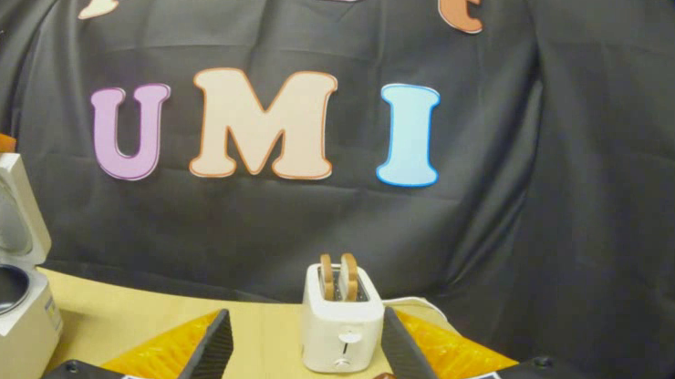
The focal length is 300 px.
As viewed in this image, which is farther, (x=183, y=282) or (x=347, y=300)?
(x=183, y=282)

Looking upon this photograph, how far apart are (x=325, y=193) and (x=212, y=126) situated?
36.6 cm

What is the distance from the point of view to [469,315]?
2.726 feet

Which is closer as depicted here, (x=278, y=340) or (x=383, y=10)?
(x=278, y=340)

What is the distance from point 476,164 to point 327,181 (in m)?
0.445

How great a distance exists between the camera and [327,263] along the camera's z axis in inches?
21.06

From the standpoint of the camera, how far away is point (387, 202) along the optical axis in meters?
0.807

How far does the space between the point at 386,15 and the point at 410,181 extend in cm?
58.8

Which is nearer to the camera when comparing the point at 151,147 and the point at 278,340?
the point at 278,340

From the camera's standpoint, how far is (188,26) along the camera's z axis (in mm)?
639

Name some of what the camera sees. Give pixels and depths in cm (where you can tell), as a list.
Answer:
- white rice cooker (8,332)
- wooden table (109,318): 44.8 cm
- white toaster (342,318): 42.6 cm

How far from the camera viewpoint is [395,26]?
75.3 cm

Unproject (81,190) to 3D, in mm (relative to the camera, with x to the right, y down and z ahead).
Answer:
(-765, -2, 631)

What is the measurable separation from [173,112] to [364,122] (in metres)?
0.520

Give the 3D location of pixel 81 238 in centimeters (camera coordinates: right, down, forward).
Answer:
(-79.9, 17.1, 64.6)

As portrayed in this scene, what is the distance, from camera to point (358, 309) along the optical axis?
453 mm

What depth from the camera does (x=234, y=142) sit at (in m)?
0.722

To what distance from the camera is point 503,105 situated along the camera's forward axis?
2.581ft
